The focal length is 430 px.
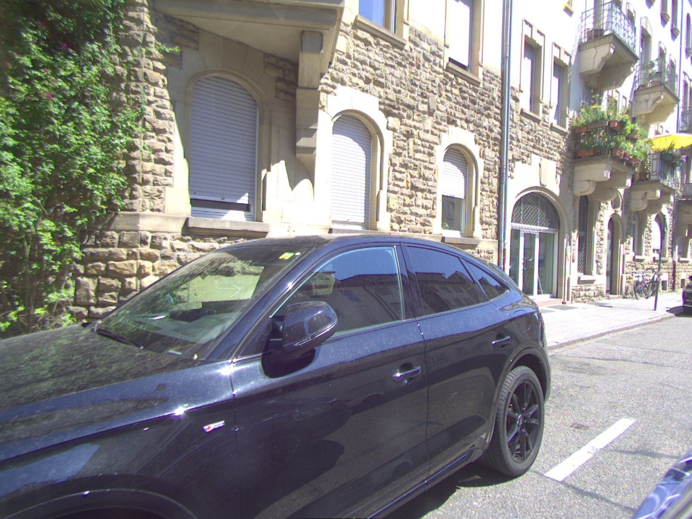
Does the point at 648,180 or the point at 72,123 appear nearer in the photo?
the point at 72,123

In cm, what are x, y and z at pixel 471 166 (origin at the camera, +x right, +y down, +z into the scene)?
(302, -215, 1033)

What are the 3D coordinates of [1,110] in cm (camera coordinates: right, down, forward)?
(-347, -145, 425)

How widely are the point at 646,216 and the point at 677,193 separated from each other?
4.88 meters

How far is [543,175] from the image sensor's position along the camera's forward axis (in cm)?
1227

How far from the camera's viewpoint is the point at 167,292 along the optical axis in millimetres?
2718

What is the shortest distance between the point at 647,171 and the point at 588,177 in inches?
225

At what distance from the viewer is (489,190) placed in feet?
34.8

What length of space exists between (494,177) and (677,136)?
12.4 m

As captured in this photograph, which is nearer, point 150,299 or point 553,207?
point 150,299

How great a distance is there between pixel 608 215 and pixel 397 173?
37.3 ft

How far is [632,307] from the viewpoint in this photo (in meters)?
13.5

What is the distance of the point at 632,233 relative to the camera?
1757cm

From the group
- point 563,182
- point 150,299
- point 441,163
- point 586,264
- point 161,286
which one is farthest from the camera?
point 586,264

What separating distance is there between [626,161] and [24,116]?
51.4 feet

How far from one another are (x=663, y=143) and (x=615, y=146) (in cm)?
551

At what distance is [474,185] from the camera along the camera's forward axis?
1031cm

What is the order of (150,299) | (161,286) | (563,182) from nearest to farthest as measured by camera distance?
(161,286) < (150,299) < (563,182)

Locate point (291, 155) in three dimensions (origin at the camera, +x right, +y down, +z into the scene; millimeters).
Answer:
(-876, -1606, 6822)

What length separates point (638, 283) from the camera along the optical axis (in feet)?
55.5

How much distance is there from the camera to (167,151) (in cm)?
553

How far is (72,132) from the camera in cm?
470

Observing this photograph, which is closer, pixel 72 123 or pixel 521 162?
pixel 72 123
